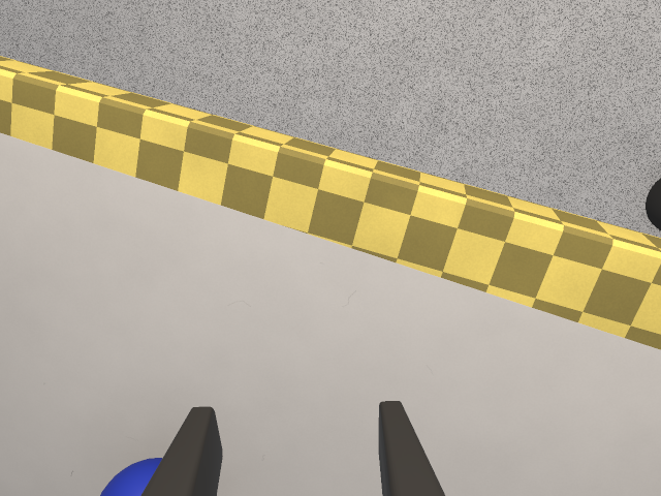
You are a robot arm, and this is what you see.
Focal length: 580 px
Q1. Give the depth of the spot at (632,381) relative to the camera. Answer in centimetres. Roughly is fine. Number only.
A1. 23

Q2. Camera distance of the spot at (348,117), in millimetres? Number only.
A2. 809

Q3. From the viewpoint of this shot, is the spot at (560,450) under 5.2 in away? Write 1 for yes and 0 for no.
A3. 0

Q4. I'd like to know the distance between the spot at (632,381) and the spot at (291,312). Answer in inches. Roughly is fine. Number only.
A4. 5

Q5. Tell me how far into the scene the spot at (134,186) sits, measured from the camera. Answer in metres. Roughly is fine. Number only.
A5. 0.24

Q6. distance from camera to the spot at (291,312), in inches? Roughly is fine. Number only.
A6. 10

